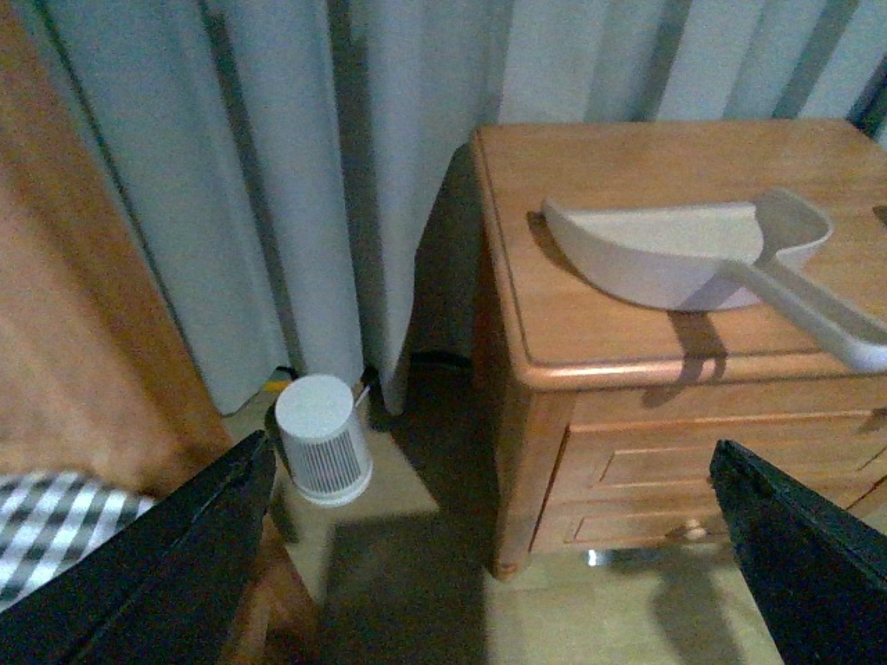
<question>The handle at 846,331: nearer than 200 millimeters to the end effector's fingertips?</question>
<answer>no</answer>
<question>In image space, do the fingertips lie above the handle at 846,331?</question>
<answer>no</answer>
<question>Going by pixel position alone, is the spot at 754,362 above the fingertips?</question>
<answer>yes</answer>
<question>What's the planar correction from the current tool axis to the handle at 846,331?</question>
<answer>right 228 millimeters and down 87 millimeters</answer>
